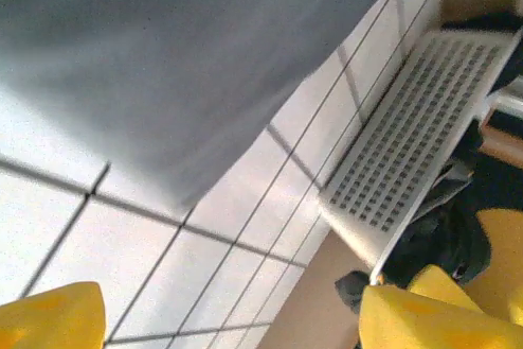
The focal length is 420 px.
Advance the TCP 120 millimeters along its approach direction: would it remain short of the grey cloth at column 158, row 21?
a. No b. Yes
a. No
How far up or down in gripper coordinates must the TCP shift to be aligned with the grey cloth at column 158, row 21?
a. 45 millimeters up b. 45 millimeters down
a. 45 millimeters up
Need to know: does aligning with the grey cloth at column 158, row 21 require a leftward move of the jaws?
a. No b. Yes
b. Yes
